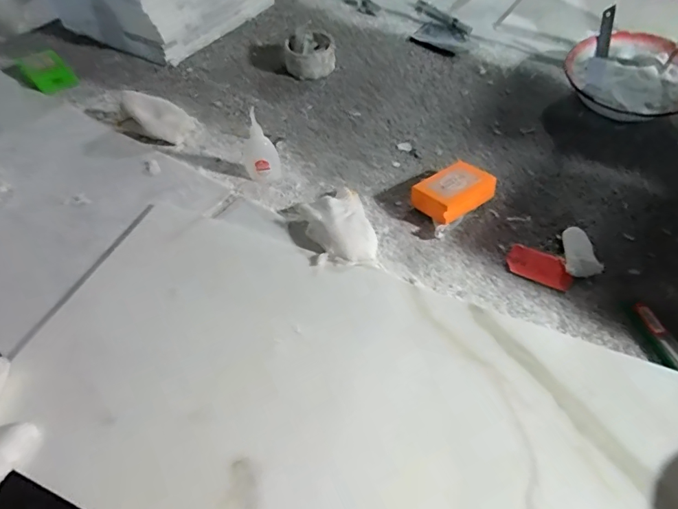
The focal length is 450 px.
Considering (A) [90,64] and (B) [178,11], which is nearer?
(B) [178,11]

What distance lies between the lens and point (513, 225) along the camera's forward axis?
0.551 m

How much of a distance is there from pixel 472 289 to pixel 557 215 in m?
0.161

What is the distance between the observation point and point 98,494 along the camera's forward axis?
35.8cm

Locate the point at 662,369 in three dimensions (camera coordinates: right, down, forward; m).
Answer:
(0.301, 0.107, 0.414)

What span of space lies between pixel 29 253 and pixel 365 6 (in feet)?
2.371

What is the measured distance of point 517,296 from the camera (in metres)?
0.488

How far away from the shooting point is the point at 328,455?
0.376m

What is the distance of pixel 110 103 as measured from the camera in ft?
2.374

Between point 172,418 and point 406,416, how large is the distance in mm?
206

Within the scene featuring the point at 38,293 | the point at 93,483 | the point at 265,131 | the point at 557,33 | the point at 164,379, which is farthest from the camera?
the point at 557,33

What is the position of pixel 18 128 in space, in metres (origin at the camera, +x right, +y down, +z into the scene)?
(-0.493, -0.194, 0.687)

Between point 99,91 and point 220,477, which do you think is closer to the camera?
point 220,477

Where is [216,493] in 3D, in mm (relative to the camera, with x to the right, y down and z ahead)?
(-98, 191, 357)

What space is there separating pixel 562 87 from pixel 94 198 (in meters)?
0.728

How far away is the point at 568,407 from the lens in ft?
1.299

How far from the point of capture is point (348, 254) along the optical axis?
49.4 centimetres

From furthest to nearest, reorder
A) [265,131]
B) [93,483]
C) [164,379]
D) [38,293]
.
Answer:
1. [265,131]
2. [38,293]
3. [164,379]
4. [93,483]

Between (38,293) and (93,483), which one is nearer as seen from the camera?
(93,483)

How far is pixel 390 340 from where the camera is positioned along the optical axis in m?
0.433

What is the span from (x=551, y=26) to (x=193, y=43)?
2.182ft

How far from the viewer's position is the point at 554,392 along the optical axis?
15.92 inches

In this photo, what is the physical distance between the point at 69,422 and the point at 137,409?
0.057 metres
